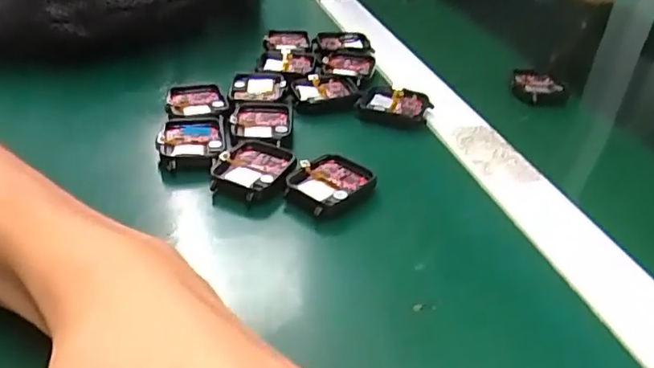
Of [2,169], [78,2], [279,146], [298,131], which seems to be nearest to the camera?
[2,169]

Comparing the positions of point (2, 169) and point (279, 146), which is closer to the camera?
point (2, 169)

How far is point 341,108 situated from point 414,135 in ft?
0.174

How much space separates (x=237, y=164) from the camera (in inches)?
12.61

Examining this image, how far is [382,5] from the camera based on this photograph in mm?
657

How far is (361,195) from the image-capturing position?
30.1 centimetres

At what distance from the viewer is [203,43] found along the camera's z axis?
494 millimetres

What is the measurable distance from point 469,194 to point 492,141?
68mm

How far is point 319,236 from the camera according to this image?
0.290 metres

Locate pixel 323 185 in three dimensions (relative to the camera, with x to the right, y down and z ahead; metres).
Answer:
(-0.002, 0.001, 0.309)

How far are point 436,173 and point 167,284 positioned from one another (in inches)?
7.37

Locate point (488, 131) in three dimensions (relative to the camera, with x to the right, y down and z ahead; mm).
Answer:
(105, -34, 378)

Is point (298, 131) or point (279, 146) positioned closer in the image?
point (279, 146)

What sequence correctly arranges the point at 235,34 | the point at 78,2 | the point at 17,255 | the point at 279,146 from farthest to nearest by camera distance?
the point at 235,34 > the point at 78,2 > the point at 279,146 > the point at 17,255

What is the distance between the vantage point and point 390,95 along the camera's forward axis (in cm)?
39.5

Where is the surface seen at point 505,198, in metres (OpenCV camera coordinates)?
(0.099, 0.008, 0.322)

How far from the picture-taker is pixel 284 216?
295 millimetres

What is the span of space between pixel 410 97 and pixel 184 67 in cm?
21.5

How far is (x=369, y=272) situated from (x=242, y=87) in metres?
0.184

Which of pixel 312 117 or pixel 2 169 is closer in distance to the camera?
pixel 2 169

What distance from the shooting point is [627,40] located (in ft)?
2.558

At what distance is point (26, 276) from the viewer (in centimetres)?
18.9

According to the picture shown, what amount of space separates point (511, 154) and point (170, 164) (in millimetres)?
202
